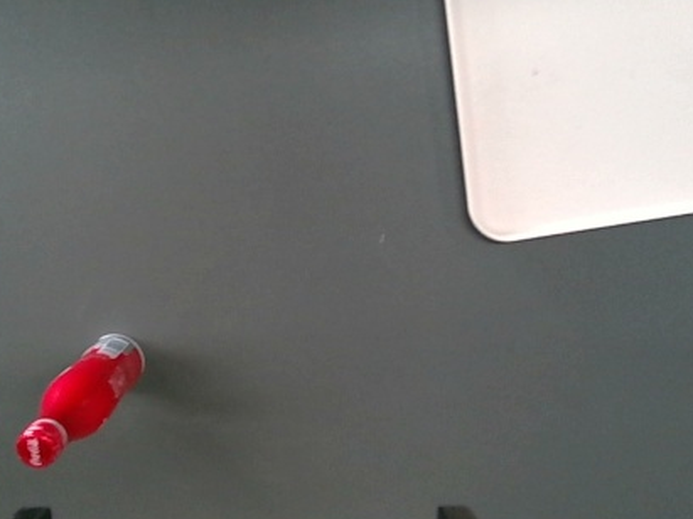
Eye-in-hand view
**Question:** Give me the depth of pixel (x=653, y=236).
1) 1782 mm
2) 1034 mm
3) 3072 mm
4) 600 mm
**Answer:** 4) 600 mm

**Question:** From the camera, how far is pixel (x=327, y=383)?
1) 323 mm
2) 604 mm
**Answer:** 2) 604 mm

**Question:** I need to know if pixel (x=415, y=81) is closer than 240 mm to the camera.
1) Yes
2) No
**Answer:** 2) No

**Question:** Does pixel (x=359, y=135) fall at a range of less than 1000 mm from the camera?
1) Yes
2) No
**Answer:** 1) Yes

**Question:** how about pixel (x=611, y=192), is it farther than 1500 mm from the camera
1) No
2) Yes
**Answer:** 1) No

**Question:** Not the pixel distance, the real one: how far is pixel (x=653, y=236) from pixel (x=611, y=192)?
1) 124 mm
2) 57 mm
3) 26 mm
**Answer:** 2) 57 mm

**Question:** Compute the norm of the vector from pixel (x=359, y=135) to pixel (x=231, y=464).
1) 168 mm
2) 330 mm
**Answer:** 2) 330 mm

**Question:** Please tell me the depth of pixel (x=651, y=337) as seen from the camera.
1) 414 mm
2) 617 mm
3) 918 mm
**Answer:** 2) 617 mm

